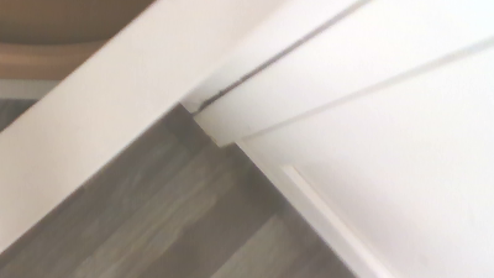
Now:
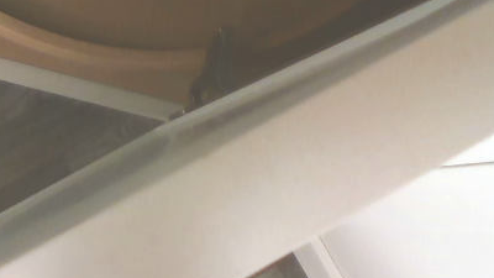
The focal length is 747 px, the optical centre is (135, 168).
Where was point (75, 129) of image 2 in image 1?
hidden
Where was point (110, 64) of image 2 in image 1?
[73, 62]
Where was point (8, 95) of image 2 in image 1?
out of view
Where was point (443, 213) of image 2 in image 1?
[386, 130]
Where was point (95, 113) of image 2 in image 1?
hidden
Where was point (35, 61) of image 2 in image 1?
[4, 74]
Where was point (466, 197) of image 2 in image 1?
[397, 111]
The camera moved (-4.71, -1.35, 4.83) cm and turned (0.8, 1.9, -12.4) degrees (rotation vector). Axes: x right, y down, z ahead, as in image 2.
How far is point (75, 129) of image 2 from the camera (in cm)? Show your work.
Match in image 1: hidden, so can't triangulate
Estimated depth ≈ 93.2 cm
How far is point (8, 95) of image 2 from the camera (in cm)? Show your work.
Match in image 1: out of view, so can't triangulate
Estimated depth ≈ 92.0 cm
